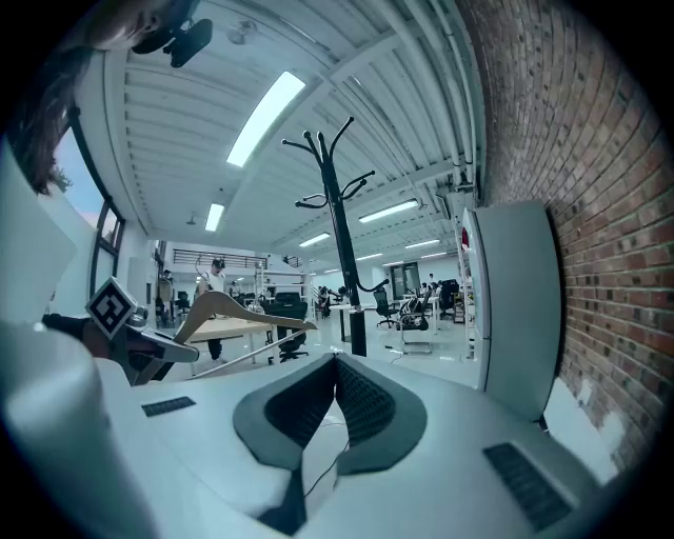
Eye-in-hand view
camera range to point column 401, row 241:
4.44 metres
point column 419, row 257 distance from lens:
4.34 metres
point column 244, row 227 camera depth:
3.61 metres
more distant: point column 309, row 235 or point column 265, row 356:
point column 309, row 235
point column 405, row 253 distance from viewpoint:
4.43 metres
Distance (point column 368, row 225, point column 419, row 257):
1.78 metres
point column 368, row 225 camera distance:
4.24 metres
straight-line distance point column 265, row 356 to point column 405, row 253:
4.30 metres
